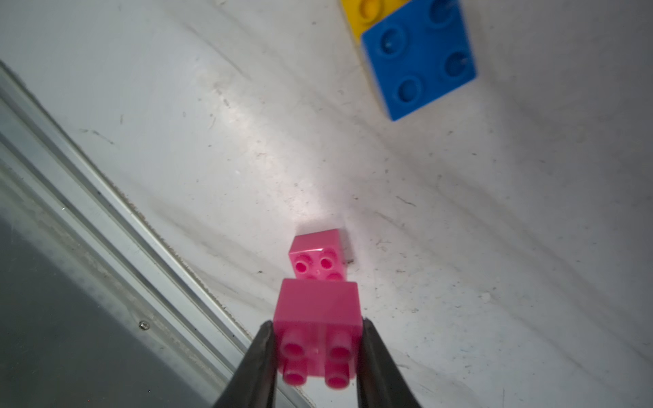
What's the grasp width for the pink brick at (318, 319) in centimetres? Roughly is fine. Answer in a sentence.
The true width of the pink brick at (318, 319) is 3 centimetres.
